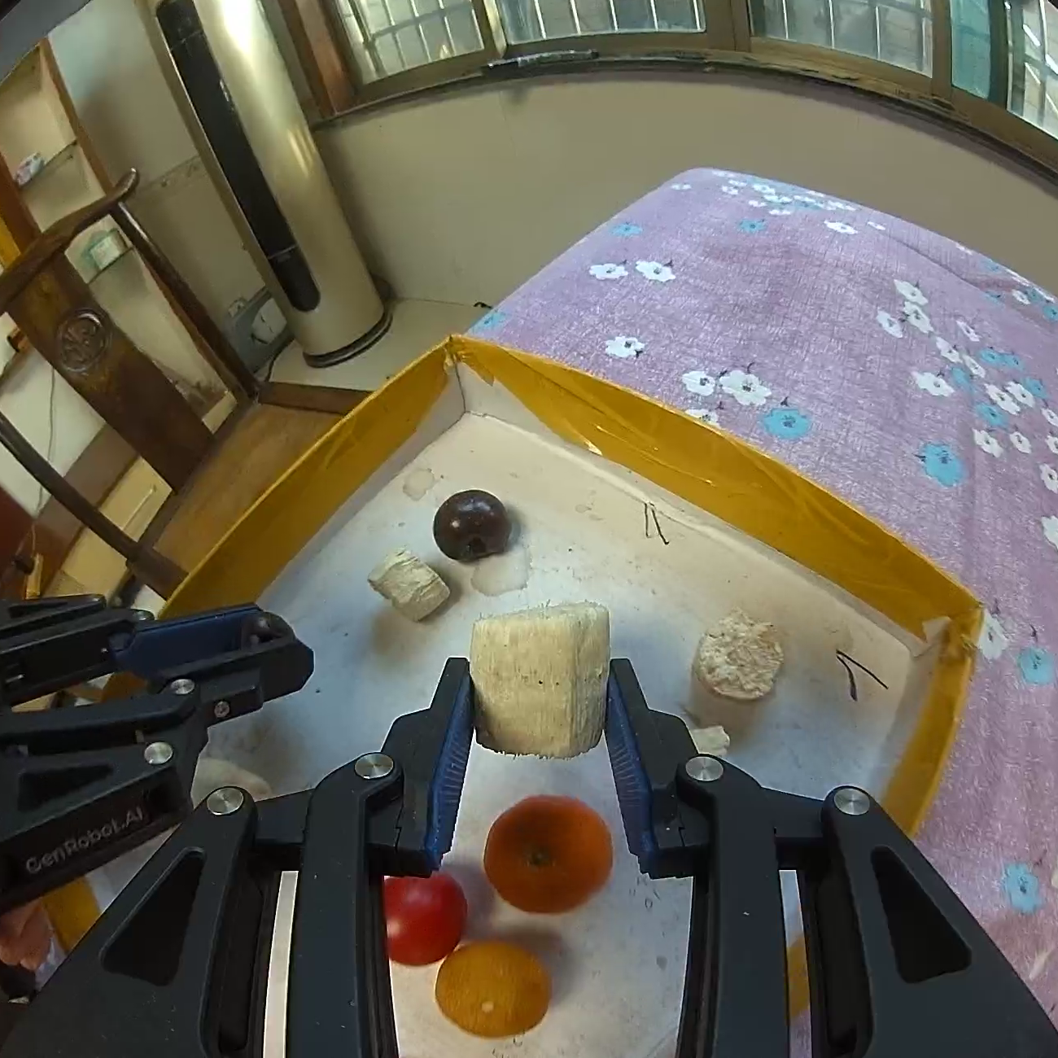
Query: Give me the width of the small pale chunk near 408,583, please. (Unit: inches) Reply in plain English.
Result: The small pale chunk near 408,583 is roughly 1.0 in across.
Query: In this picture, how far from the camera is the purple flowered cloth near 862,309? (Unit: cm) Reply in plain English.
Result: The camera sees the purple flowered cloth near 862,309 at a depth of 23.7 cm.
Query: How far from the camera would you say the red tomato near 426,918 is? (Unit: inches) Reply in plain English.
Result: In this image, the depth of the red tomato near 426,918 is roughly 4.1 in.
